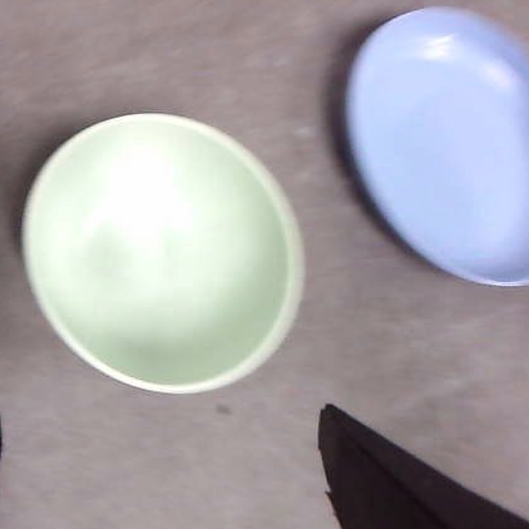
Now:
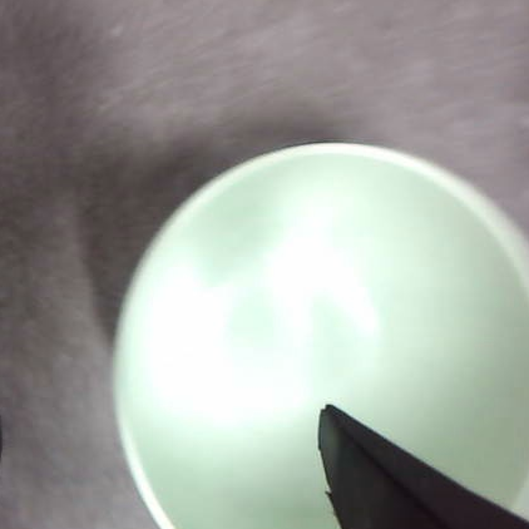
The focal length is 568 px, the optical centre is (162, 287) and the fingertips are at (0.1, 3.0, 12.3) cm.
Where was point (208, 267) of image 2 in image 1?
[81, 198]
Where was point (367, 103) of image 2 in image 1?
[194, 113]
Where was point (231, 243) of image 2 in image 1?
[94, 184]
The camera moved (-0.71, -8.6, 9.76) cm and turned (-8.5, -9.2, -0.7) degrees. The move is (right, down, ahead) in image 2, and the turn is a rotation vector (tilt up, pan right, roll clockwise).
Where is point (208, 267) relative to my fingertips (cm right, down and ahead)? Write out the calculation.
In image 1: (81, 198)
Lens distortion: small
Corrected for the turn = (81, 198) rotated by (8.5, 9.2, 0.7) degrees = (173, 110)
Disparity in y = 110 - 267 = -157 px
Pixels from centre = 110 - 287 = -177 px
Depth = (focal length * move down - pixels from centre * move ahead) / disparity = (568 * (-8.6) - (-177) * 9.76) / (-157) = (-4884.8 - (-1727.52)) / (-157) = -3157.28 / (-157) = 20.1 cm
Right of the camera = (x - centre x) * depth / focal length = (208 - 162) * 20.1 / 568 = 1.6 cm
Down from the camera = (y - centre y) * depth / focal length = (267 - 287) * 20.1 / 568 = -0.7 cm
Offset = (right, down, depth) - fingertips = (1.6, -0.7, 20.1) - (0.1, 3.0, 12.3) = (1.5, -3.7, 7.8) cm
Between the fingers? no
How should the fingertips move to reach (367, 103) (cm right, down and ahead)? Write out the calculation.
In image 1: (194, 113)
Lens distortion: small
Corrected for the turn = (194, 113) rotated by (8.5, 9.2, 0.7) degrees = (295, 11)
Disparity in y = 11 - 103 = -92 px
Pixels from centre = 11 - 287 = -276 px
Depth = (focal length * move down - pixels from centre * move ahead) / disparity = (568 * (-8.6) - (-276) * 9.76) / (-92) = (-4884.8 - (-2693.76)) / (-92) = -2191.04 / (-92) = 23.8 cm
Right of the camera = (x - centre x) * depth / focal length = (367 - 162) * 23.8 / 568 = 8.6 cm
Down from the camera = (y - centre y) * depth / focal length = (103 - 287) * 23.8 / 568 = -7.7 cm
Offset = (right, down, depth) - fingertips = (8.6, -7.7, 23.8) - (0.1, 3.0, 12.3) = (8.5, -10.7, 11.5) cm
Between the fingers? no
